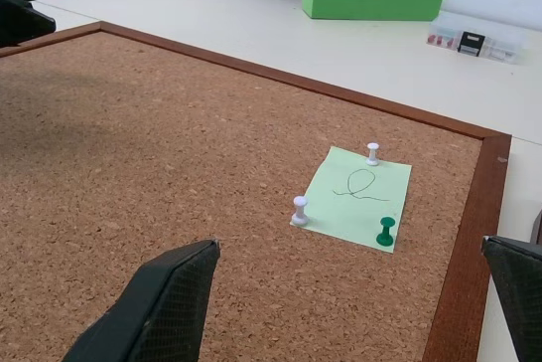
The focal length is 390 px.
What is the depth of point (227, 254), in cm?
16.8
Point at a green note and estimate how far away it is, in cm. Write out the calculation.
Pixel: (351, 193)
Opposite edges: (309, 186), (402, 209)
Span in the image = √((402 − 309)² + (209 − 186)²) = 96 px
Physical span ≈ 5.0 cm
Distance = focal length × physical span ÷ span in the image = 390 × 5.0 ÷ 96 = 20.3 cm
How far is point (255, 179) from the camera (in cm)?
21.0
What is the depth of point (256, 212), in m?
0.190
